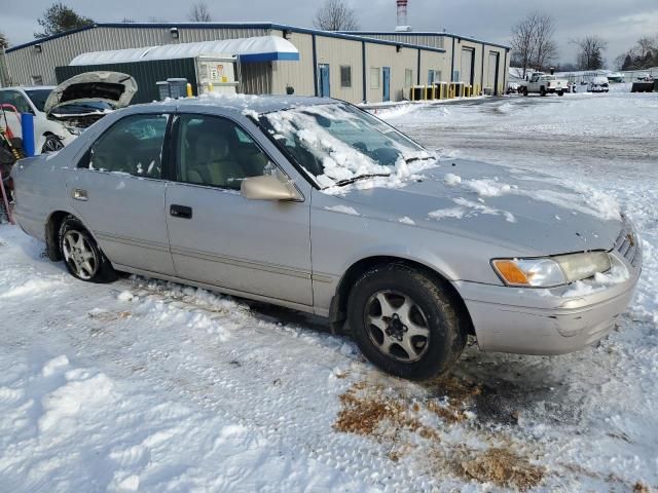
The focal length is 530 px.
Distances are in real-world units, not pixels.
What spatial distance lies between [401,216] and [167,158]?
1.83 metres

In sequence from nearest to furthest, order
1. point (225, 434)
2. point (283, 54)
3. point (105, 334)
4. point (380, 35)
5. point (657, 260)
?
point (225, 434) → point (105, 334) → point (657, 260) → point (283, 54) → point (380, 35)

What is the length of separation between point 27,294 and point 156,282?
1.04 m

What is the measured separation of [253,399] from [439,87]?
123 feet

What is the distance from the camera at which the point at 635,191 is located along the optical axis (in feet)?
22.2

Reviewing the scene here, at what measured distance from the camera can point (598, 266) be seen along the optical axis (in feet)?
8.75

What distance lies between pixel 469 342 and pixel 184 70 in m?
20.3

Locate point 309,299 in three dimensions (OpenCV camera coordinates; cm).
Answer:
(-12, 32, 322)

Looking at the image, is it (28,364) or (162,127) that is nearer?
(28,364)

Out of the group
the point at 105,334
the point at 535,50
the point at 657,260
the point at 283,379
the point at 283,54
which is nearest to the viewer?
the point at 283,379

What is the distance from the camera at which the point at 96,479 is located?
2246 mm

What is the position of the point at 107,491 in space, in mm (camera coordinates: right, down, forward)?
(-915, 1013, 2174)

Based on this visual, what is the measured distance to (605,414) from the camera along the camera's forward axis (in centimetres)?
263

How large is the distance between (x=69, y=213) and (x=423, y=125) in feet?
52.5

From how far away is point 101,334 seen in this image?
142 inches

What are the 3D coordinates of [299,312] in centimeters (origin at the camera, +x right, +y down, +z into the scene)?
(-22, 50, 393)

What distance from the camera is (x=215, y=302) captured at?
13.2 ft

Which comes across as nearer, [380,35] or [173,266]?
[173,266]

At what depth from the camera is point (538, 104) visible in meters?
27.0

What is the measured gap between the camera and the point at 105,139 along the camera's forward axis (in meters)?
4.22

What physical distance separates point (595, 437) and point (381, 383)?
108cm

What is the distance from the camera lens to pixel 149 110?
3.97 metres

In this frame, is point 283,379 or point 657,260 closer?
point 283,379
